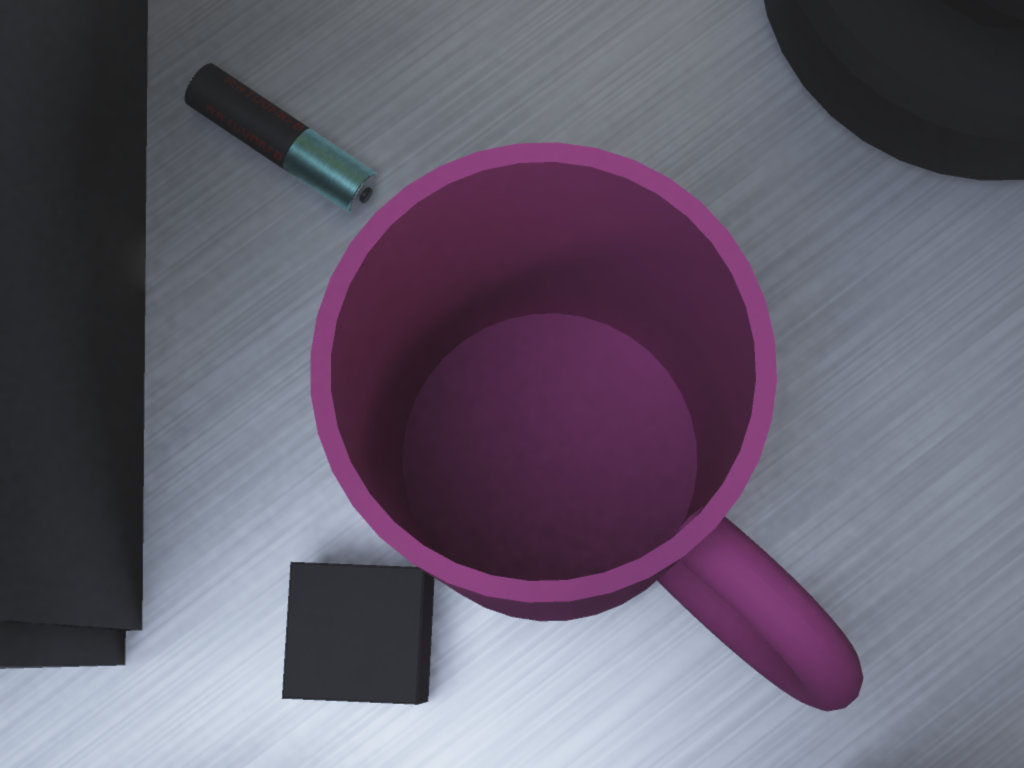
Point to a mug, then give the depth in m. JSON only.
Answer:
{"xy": [566, 401], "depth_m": 0.354}

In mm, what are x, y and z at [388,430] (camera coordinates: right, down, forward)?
(-24, 9, 325)

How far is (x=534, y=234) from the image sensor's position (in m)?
0.291

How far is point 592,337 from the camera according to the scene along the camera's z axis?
0.356m

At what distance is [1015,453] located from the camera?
0.354 metres

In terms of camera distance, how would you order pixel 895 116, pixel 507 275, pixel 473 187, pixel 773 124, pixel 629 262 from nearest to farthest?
pixel 473 187
pixel 629 262
pixel 507 275
pixel 895 116
pixel 773 124

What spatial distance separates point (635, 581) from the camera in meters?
0.239

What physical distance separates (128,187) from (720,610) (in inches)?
5.88

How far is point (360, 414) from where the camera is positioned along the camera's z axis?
280 mm

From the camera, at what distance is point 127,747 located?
350 millimetres

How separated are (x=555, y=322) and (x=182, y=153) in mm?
90

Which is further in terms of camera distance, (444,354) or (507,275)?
(444,354)

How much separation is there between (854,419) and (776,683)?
0.239 ft

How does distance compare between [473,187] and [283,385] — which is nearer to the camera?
[473,187]

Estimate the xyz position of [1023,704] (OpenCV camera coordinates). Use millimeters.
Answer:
(104, 65, 345)

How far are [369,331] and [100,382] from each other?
0.076m

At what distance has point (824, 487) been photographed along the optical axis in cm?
35.4

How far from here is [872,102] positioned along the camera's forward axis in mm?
341
